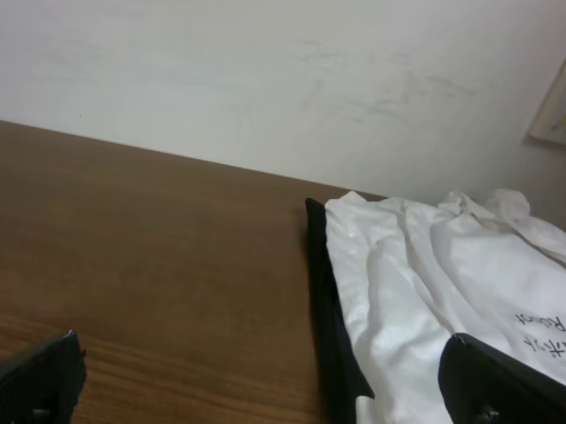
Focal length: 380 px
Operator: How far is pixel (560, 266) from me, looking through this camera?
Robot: 0.378 meters
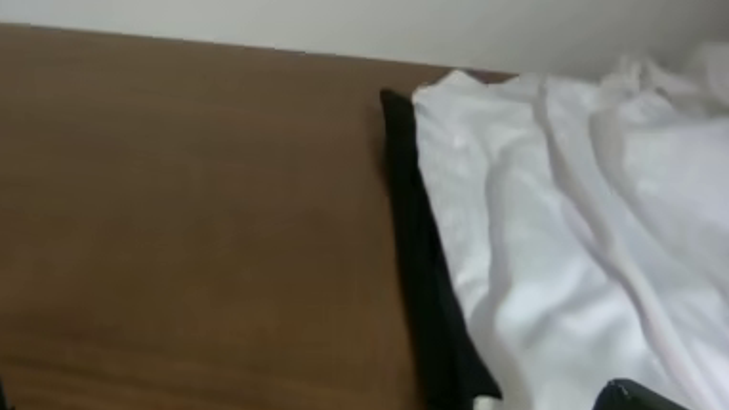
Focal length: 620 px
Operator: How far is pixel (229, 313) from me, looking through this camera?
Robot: 0.332 meters
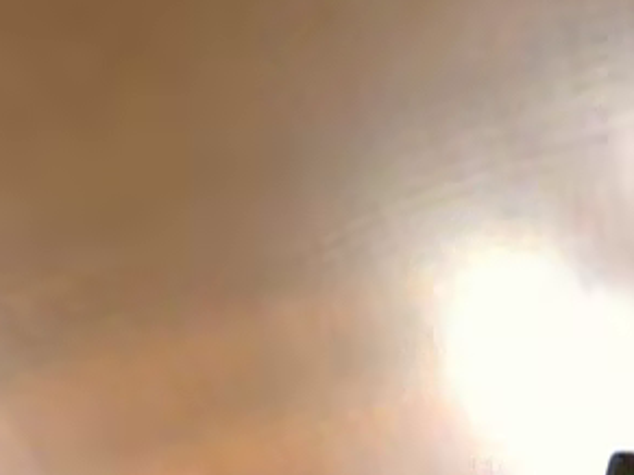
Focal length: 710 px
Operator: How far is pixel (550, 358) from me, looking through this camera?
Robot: 0.294 meters
